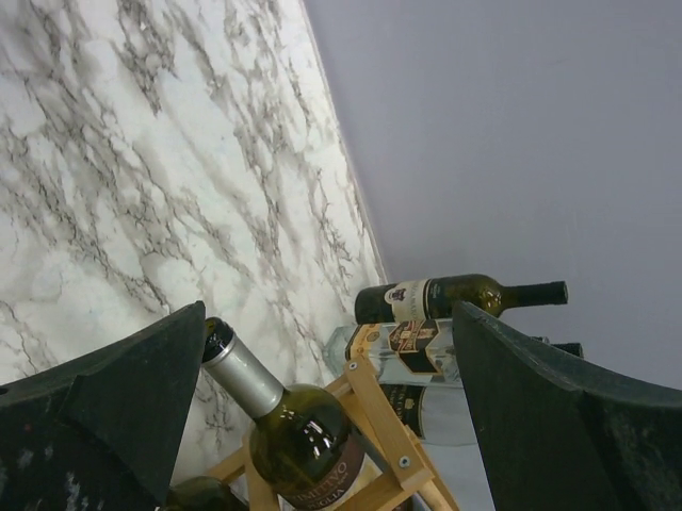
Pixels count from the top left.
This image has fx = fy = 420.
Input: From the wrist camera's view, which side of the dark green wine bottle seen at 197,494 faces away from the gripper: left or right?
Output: left
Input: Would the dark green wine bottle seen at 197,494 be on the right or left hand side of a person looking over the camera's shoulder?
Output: left
